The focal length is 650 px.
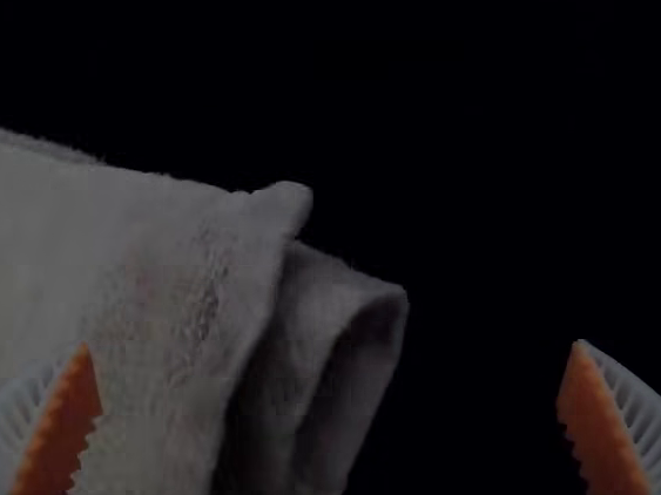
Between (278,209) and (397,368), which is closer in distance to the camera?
(278,209)

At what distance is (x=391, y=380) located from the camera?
162 millimetres

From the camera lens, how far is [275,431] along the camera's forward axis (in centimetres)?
12.3

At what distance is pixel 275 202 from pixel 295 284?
1.8cm

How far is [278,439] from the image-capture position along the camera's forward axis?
0.123 meters

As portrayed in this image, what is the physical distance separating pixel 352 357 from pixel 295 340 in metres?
0.029

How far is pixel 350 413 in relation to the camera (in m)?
0.147

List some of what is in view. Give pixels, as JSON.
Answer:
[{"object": "towel", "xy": [172, 282]}]

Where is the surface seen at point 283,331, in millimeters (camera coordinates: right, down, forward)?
(-9, 16, 124)

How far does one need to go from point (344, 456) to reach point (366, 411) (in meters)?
0.012

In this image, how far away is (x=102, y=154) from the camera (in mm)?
207

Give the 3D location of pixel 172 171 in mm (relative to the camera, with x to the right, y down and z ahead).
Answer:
(-49, -24, 197)

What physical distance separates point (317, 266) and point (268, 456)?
40 millimetres

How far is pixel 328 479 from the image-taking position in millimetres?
142

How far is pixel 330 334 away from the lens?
12.0 cm

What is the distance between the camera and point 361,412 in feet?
0.484
